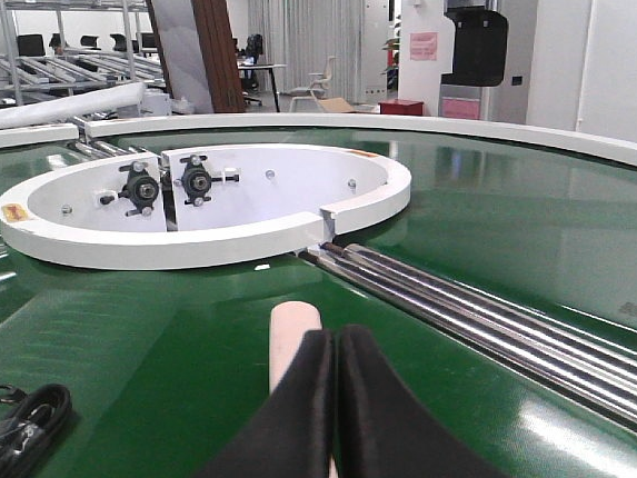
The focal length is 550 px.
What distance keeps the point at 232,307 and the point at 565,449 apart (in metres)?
0.326

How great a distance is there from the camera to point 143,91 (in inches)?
77.72

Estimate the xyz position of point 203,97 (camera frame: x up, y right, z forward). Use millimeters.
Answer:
(559, -448, 2167)

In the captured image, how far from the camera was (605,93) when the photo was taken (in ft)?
10.628

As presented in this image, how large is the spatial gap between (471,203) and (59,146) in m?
1.076

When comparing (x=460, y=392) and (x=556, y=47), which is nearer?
(x=460, y=392)

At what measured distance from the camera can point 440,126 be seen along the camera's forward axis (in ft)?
5.071

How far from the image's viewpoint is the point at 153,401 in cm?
41.8

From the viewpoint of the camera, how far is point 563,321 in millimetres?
519

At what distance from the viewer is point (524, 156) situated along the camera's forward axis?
122.6 cm

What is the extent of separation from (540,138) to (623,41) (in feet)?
7.554

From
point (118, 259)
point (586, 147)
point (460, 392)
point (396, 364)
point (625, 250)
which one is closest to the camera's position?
point (460, 392)

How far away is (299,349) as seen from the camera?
0.116 meters

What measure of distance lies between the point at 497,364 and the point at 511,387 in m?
0.032

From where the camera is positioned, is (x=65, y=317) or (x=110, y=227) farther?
(x=110, y=227)

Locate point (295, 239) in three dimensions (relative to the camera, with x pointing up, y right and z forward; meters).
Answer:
(0.000, -0.028, 0.677)

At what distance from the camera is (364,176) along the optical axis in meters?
1.046

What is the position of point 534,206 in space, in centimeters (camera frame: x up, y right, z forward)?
(5.2, 34.3, 86.8)

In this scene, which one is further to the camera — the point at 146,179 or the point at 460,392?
the point at 146,179

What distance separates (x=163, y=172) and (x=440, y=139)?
2.385 feet

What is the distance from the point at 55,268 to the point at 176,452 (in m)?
0.378

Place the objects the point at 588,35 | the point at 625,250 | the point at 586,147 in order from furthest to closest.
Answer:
the point at 588,35, the point at 586,147, the point at 625,250

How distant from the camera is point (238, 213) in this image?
3.912 feet
